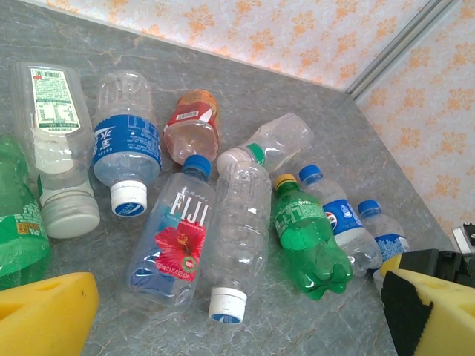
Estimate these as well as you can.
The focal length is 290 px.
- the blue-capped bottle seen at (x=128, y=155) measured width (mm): 56
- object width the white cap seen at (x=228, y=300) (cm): 2.9
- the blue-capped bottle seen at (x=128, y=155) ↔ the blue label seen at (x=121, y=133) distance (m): 0.023
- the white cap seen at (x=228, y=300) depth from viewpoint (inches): 9.4
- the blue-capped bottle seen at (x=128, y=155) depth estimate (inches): 10.1
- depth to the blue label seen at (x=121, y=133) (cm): 26.3
